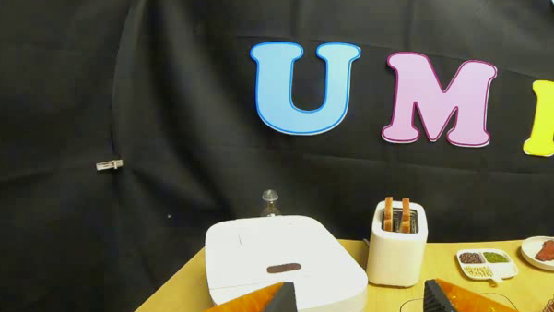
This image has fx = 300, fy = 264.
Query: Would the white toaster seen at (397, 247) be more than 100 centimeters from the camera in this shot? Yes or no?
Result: no
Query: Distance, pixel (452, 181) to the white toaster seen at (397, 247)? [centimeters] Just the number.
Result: 38.3
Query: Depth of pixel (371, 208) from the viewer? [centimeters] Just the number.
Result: 86.9
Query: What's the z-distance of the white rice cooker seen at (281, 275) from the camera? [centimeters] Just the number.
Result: 39.7
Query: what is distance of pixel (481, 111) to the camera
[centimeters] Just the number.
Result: 71.1
